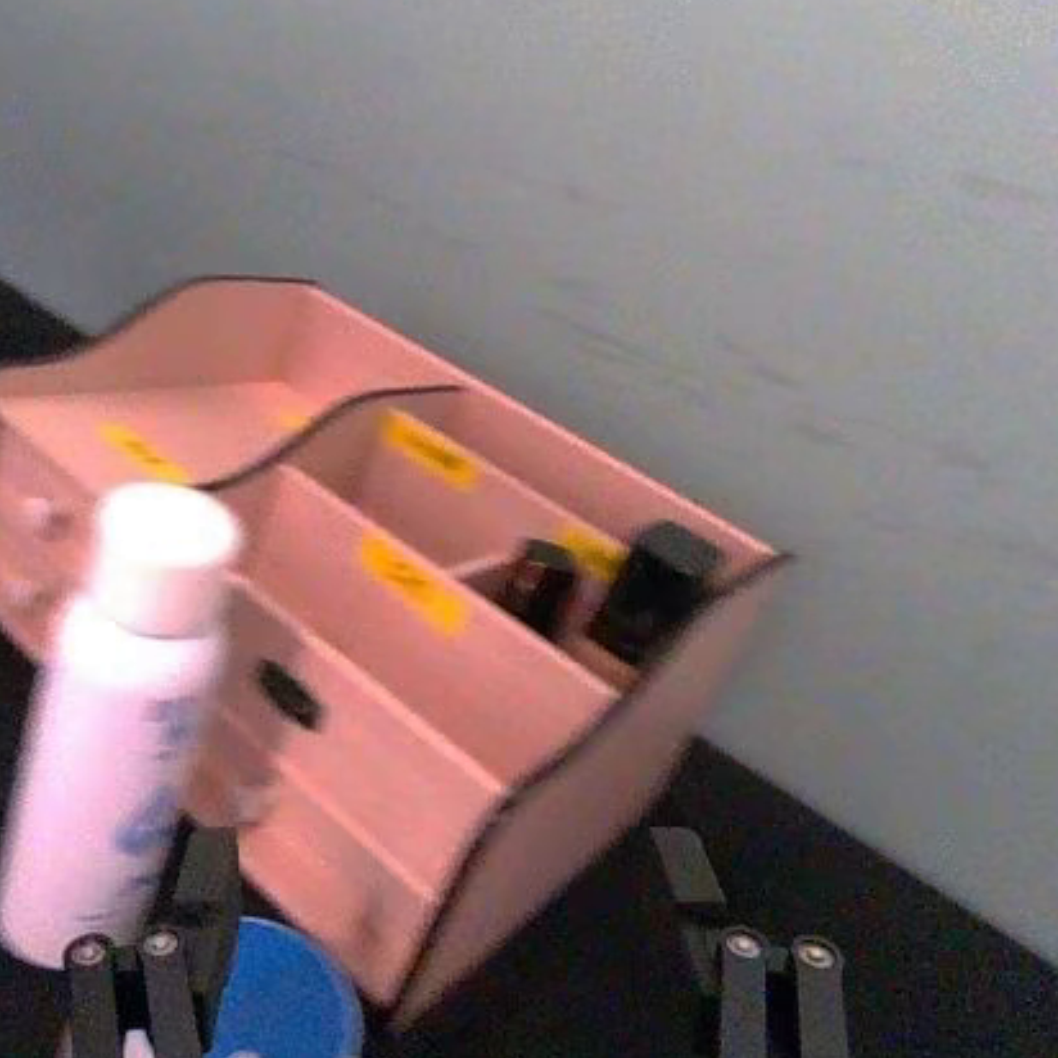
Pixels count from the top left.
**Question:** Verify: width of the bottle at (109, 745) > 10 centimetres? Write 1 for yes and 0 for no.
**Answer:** 0

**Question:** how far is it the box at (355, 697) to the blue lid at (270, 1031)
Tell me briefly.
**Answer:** Somewhere around 10.1 centimetres.

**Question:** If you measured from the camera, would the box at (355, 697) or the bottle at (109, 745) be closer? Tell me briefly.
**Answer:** Pretty sure it's the bottle.

